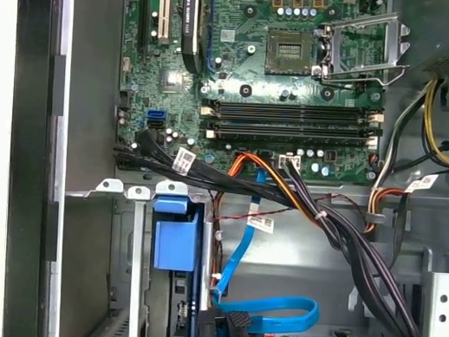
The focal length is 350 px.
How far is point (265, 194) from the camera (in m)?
0.269
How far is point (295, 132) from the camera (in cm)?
30.9
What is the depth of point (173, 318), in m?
0.193
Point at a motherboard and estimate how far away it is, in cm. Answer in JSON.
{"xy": [223, 76], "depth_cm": 32.4}
